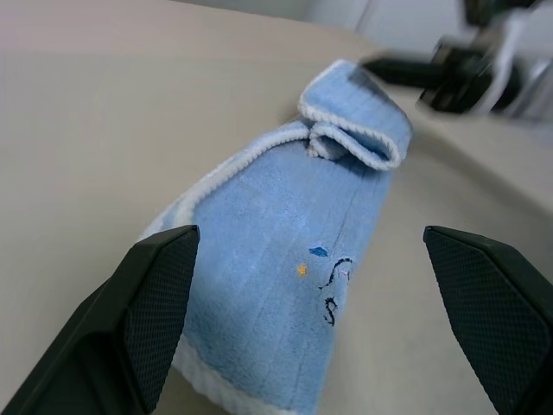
Question: What is the depth value of the spot at (343, 175)? No need to be exact. Don't use digits.
Answer: twenty-five centimetres

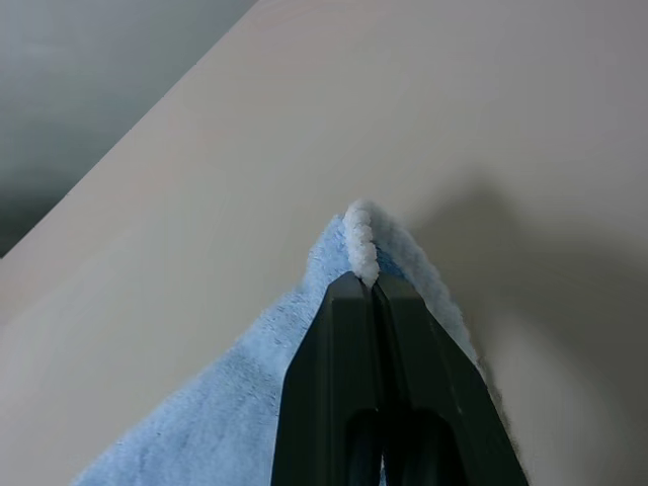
Question: What is the depth value of the spot at (366, 289)? No need to be exact. Don't use digits.
Answer: eight centimetres

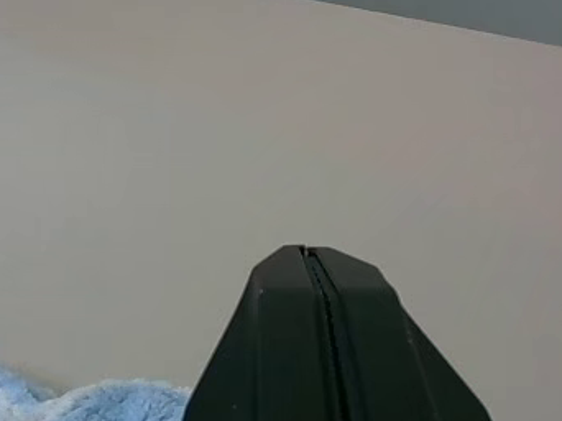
Question: What is the depth value of the spot at (405, 395)? No need to be exact. Don't use digits.
Answer: six centimetres

